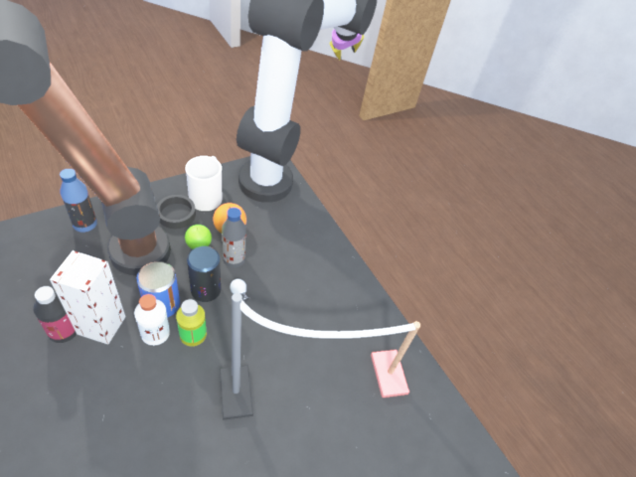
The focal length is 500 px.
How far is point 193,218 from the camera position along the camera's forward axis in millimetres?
1220

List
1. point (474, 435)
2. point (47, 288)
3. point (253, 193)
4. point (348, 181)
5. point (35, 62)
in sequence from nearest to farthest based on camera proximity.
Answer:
1. point (35, 62)
2. point (47, 288)
3. point (474, 435)
4. point (253, 193)
5. point (348, 181)

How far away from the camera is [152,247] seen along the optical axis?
110.5 centimetres

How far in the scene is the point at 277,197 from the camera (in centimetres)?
129.1

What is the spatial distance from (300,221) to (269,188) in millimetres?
117

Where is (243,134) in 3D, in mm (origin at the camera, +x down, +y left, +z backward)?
(-246, 176, -1176)

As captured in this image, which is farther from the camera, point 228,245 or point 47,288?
point 228,245

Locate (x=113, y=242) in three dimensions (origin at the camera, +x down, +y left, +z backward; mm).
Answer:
(10, 457, -1111)

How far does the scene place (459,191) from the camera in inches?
102.58

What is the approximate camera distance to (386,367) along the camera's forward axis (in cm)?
102.8

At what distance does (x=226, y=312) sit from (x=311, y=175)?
1544 millimetres

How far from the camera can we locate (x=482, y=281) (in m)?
2.240

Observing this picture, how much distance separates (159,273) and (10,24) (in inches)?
19.25

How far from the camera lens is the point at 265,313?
1.088 meters

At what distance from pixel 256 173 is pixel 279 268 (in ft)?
0.866

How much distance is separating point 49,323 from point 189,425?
0.324 meters

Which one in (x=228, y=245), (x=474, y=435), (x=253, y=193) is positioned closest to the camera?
(x=474, y=435)

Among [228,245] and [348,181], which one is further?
[348,181]

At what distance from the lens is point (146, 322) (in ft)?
3.090

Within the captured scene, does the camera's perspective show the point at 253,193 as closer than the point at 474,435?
No

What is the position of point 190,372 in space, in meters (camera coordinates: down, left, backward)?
(0.265, 0.253, -0.982)

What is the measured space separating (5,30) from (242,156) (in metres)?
1.901

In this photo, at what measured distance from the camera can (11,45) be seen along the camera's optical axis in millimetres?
656
